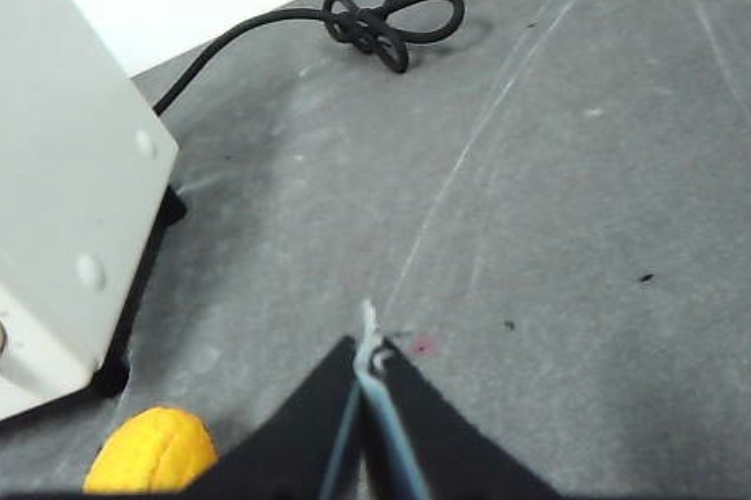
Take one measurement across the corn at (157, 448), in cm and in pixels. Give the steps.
Real size: about 4.1 cm
Endpoints: (98, 451), (214, 446)
Apparent size = sqrt((214 - 98)^2 + (451 - 446)^2) = 116 px
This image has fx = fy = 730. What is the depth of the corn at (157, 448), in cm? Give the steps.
Distance from the camera = focal length * real size / apparent size = 730 * 4.1 / 116 = 25.8 cm
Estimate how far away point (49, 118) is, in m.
0.359
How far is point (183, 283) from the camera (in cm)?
41.4
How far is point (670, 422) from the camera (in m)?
0.227
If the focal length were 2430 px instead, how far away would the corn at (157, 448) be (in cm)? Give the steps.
Distance from the camera = focal length * real size / apparent size = 2430 * 4.1 / 116 = 85.9 cm
